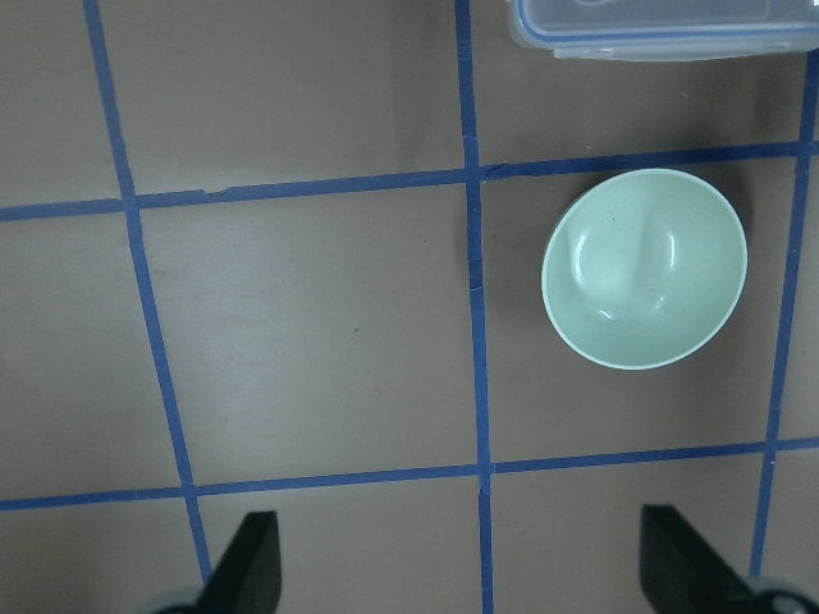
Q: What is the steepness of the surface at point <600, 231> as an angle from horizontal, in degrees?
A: 4°
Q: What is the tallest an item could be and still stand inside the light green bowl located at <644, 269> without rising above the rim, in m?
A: 0.05 m
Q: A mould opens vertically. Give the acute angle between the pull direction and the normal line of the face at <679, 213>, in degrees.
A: 57°
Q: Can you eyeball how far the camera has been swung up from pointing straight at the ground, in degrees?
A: 17°
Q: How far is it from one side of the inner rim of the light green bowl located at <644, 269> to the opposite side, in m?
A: 0.13 m
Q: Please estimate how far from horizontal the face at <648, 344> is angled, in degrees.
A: 71°
